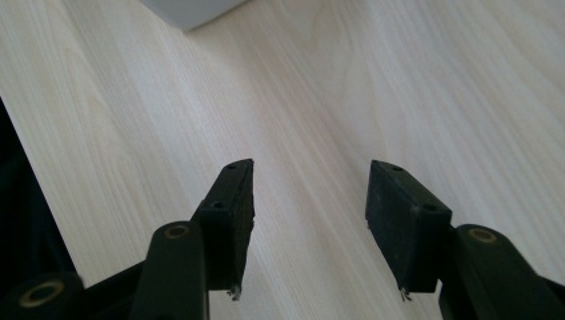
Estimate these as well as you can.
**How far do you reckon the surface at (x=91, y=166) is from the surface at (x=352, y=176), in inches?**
7.6 in

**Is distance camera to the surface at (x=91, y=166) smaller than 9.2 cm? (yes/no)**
no

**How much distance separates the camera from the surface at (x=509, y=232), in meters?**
0.181 m

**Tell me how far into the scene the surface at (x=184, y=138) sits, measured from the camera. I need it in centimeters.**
20.8 cm

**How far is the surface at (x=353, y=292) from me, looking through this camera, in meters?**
0.194 m

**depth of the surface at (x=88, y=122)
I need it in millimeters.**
218 mm

